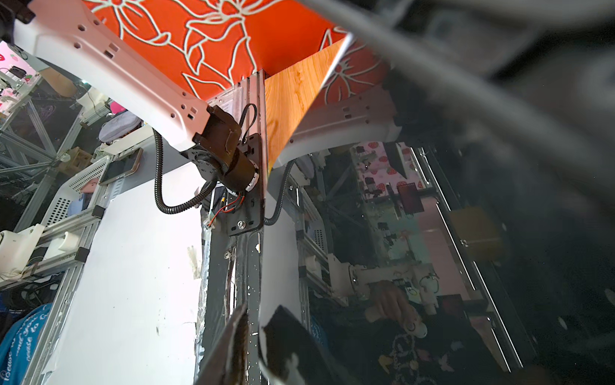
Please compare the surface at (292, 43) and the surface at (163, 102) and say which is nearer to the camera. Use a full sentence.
The nearer to the camera, of the surface at (292, 43) and the surface at (163, 102), is the surface at (163, 102).
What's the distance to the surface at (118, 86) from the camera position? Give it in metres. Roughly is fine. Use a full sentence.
The range from the camera to the surface at (118, 86) is 0.26 metres.
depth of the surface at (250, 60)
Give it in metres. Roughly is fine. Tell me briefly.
The surface at (250, 60) is at a depth of 0.60 metres.
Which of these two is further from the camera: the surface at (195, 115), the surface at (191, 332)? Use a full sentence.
Of the surface at (195, 115) and the surface at (191, 332), the one with the larger depth is the surface at (191, 332).
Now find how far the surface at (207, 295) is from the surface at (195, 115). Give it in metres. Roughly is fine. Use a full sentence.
The 3D distance between the surface at (195, 115) and the surface at (207, 295) comes to 0.26 metres.
